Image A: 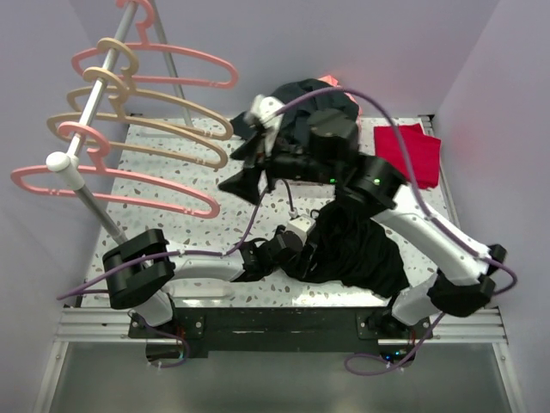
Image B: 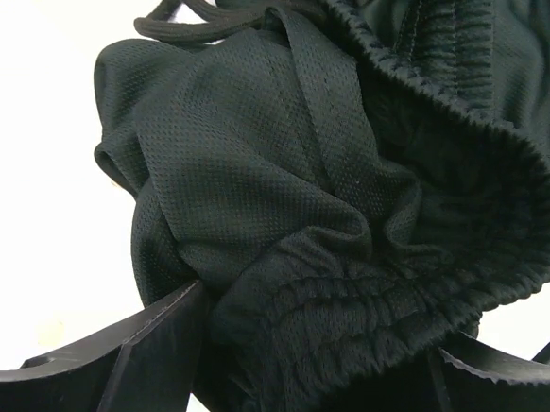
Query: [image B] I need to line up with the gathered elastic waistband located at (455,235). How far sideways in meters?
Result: Estimate: 0.06 meters to the right.
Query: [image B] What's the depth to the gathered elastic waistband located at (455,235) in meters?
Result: That's 0.12 meters.
